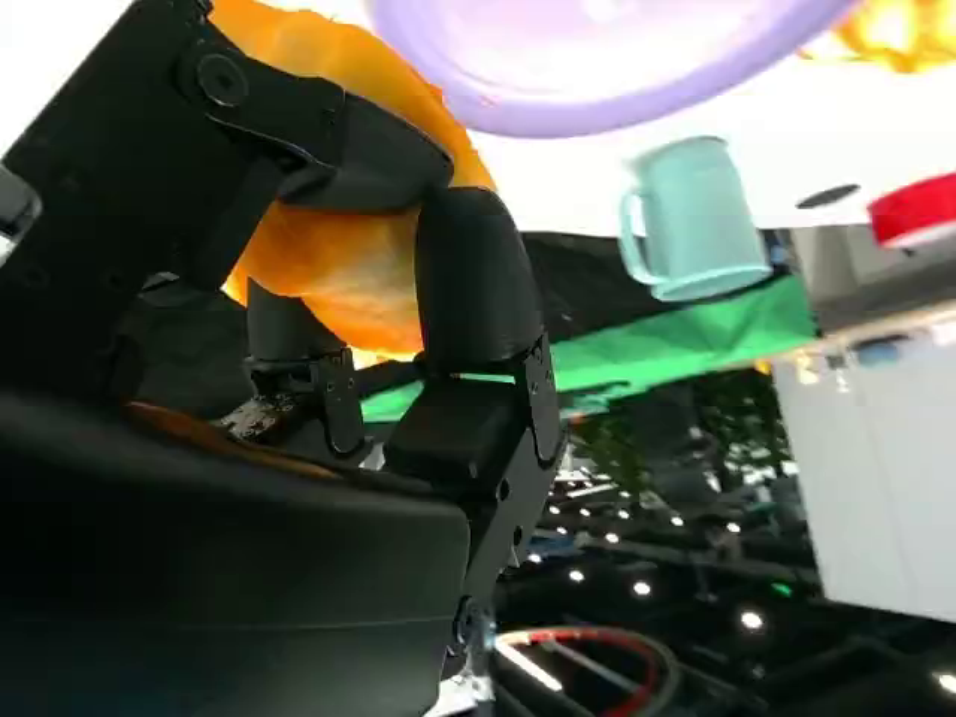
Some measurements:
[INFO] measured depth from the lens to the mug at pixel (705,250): 38.3cm
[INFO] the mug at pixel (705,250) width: 8.7cm
